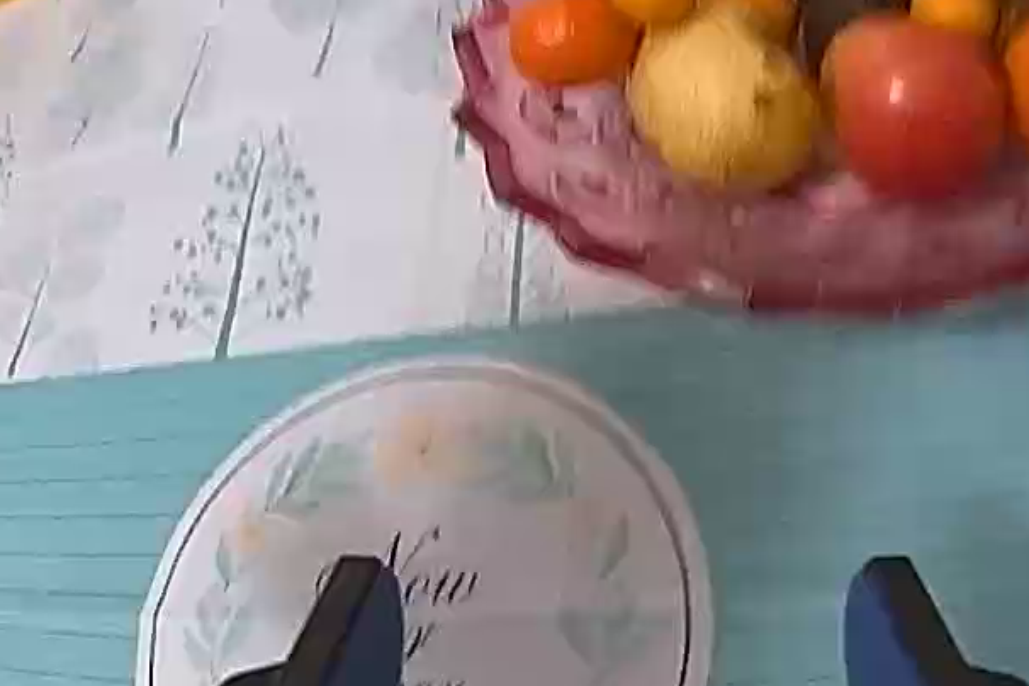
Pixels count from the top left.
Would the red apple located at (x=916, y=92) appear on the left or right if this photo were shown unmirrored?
right
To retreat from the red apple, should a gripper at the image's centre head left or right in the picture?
left
